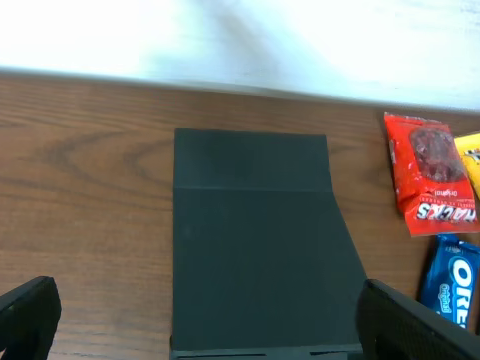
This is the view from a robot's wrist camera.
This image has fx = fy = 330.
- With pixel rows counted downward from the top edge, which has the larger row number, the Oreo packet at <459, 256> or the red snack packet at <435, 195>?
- the Oreo packet
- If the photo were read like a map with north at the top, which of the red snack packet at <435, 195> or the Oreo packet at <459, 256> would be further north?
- the red snack packet
